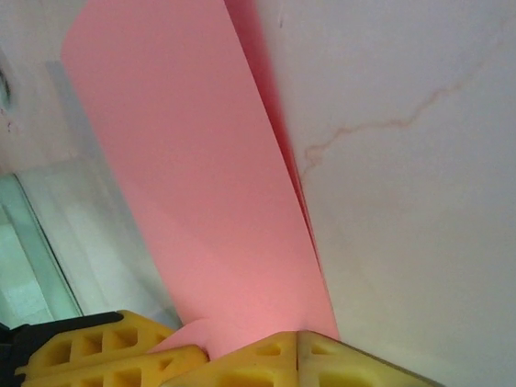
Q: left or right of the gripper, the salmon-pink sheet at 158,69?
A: left
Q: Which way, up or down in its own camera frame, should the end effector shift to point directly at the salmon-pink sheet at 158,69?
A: up
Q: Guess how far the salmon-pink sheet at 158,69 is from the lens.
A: around 9.8cm
